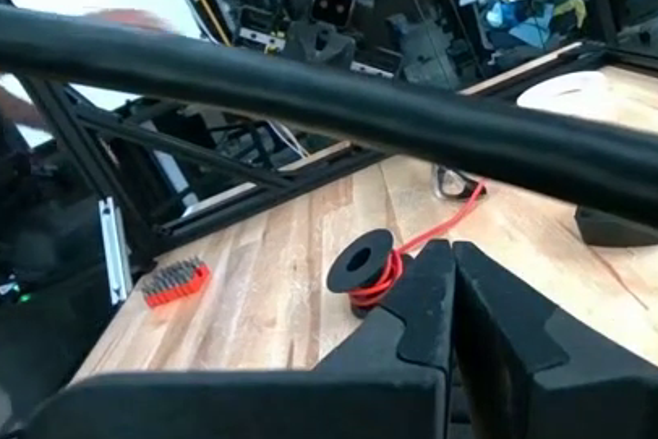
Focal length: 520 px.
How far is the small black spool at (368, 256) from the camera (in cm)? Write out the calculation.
Physical size ≈ 6.6 cm
Opposite edges: (334, 291), (391, 234)
Size in the image = √((391 - 334)² + (291 - 234)²) = 81 px
Distance = focal length × physical size / size in the image = 520 × 6.6 / 81 = 42.4 cm
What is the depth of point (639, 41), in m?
3.428
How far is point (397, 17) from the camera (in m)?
1.025
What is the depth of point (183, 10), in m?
3.127
